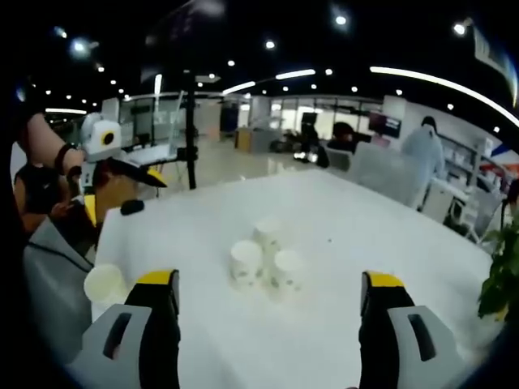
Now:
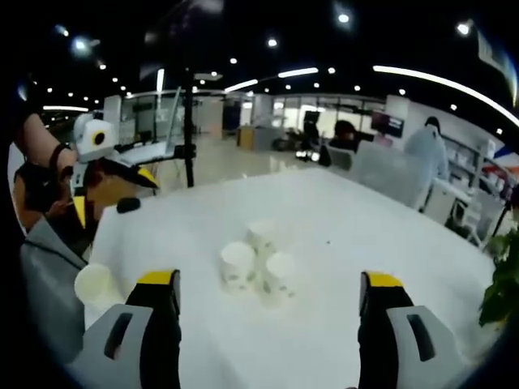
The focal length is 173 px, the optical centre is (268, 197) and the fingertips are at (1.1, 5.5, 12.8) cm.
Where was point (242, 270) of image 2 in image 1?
[251, 266]
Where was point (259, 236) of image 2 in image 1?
[266, 234]
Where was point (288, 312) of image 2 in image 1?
[293, 308]
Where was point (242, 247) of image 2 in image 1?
[250, 245]
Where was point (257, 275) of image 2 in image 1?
[264, 272]
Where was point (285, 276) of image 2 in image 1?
[291, 272]
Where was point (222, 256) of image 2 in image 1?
[232, 253]
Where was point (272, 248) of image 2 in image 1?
[277, 246]
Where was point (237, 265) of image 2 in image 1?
[245, 262]
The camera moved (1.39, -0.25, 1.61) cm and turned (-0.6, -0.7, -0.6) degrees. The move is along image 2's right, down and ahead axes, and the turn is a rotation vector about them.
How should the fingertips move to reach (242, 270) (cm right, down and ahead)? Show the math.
Same point in image 1: (251, 266)
Lens distortion: too large to triangulate
Depth by eye ≈ 23.5 cm
Right of the camera ≈ -3.7 cm
Down from the camera ≈ 10.6 cm
Offset = (right, down, depth) - fingertips = (-3.7, 10.6, 23.5) - (1.1, 5.5, 12.8) = (-4.8, 5.1, 10.7) cm
Between the fingers? no
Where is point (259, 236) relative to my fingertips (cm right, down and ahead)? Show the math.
Same point in image 1: (266, 234)
Lens distortion: small
With the camera's turn undone = (266, 234) rotated by (0.6, 0.7, 0.6) degrees = (268, 232)
Disparity in x = 268 - 259 = 9 px, too small to triangulate
Depth by eye ≈ 29.6 cm
Right of the camera = (x - centre x) × depth / focal length = (259 - 268) × 29.6 / 173 = -1.5 cm
Down from the camera = (y - centre y) × depth / focal length = (236 - 197) × 29.6 / 173 = 6.7 cm
Offset = (right, down, depth) - fingertips = (-1.5, 6.7, 29.6) - (1.1, 5.5, 12.8) = (-2.6, 1.2, 16.8) cm
Between the fingers? no
